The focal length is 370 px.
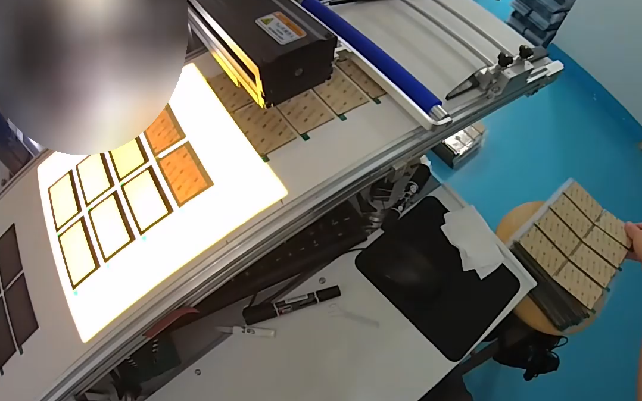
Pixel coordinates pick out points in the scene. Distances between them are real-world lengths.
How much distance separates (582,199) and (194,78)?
0.73 m

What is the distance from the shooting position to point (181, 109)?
47.6 cm

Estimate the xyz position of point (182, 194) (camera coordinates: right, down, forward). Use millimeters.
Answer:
(-163, -11, 410)

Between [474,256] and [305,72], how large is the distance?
376 millimetres

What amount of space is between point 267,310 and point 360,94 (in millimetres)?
318

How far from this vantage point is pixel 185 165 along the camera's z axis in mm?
429

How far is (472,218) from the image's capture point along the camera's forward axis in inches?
22.15

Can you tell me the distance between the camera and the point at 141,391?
467mm

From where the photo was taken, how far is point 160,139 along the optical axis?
449mm

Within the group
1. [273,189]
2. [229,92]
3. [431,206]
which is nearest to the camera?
[273,189]

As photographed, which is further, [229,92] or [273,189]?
[229,92]

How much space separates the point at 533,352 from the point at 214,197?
32.74 inches

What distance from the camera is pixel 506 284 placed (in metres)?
0.52

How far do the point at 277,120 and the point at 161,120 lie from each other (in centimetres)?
16.7

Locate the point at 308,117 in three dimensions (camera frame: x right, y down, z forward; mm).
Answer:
(-18, -106, 464)

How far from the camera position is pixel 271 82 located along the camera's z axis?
0.34 m

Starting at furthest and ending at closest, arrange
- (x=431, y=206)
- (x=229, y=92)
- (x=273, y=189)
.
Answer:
1. (x=431, y=206)
2. (x=229, y=92)
3. (x=273, y=189)

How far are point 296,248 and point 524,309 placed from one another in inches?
16.15

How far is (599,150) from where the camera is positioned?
1.77 meters

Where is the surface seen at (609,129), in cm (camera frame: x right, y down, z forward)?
(170.9, -50.8, 170.3)

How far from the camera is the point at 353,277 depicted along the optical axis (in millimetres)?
520
